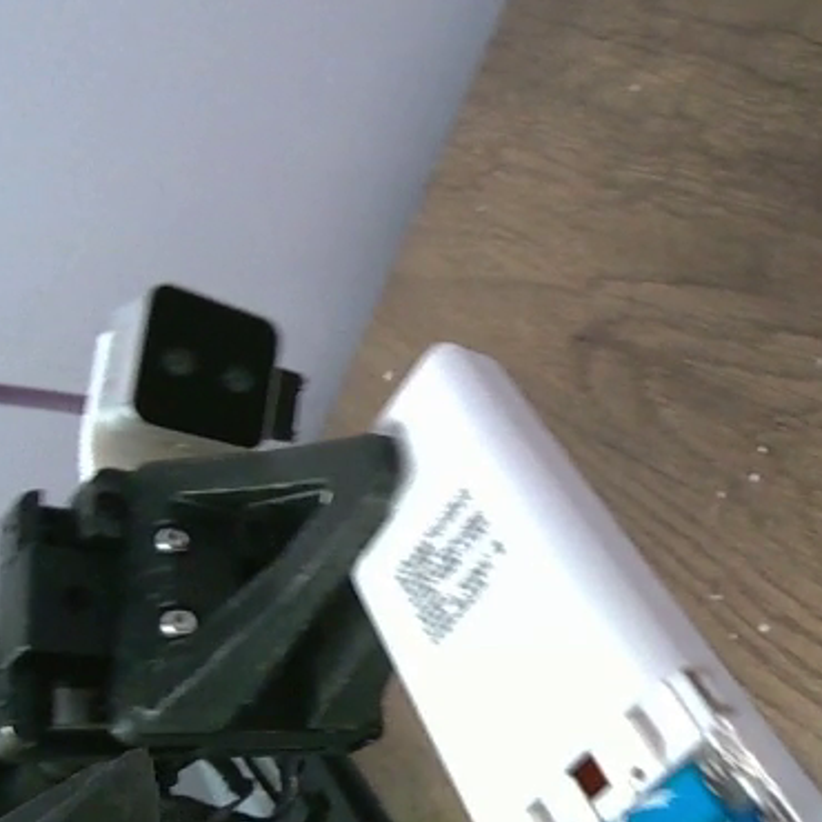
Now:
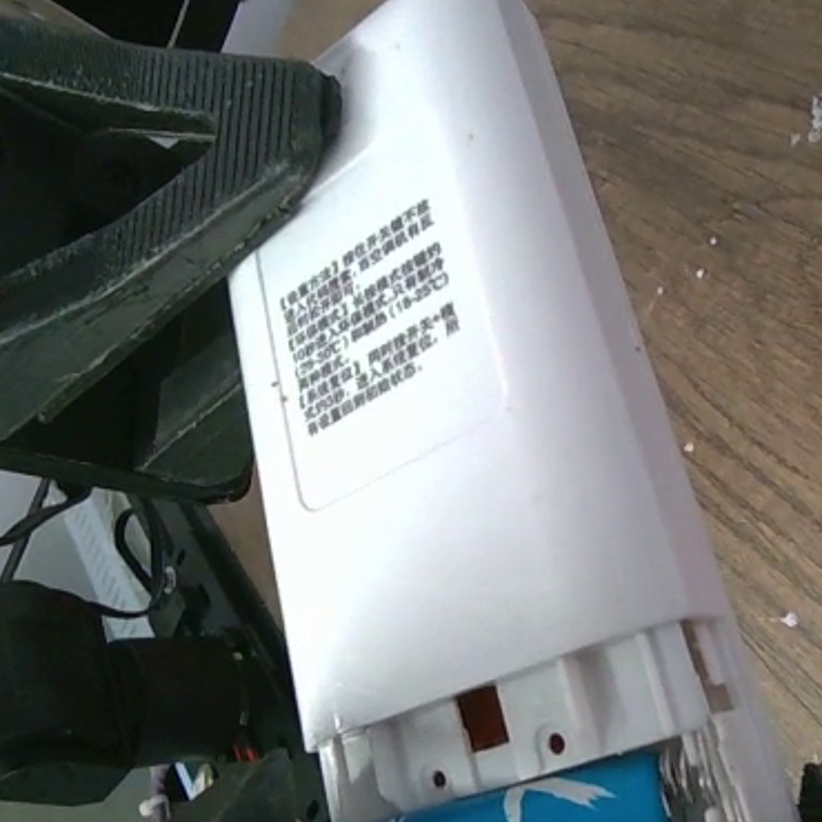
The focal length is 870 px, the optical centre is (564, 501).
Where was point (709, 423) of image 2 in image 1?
[779, 605]
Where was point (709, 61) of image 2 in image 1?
[741, 305]
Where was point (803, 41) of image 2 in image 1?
[816, 285]
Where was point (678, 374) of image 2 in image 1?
[746, 564]
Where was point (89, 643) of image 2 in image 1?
out of view
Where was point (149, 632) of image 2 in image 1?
out of view
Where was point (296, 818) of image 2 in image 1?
on the gripper
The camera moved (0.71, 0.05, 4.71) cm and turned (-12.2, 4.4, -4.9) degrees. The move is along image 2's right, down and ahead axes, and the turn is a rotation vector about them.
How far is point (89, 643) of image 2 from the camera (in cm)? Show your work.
Match in image 1: out of view, so can't triangulate
Depth by eye ≈ 37.8 cm
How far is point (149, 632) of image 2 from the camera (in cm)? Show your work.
Match in image 1: out of view, so can't triangulate
Depth by eye ≈ 52.5 cm
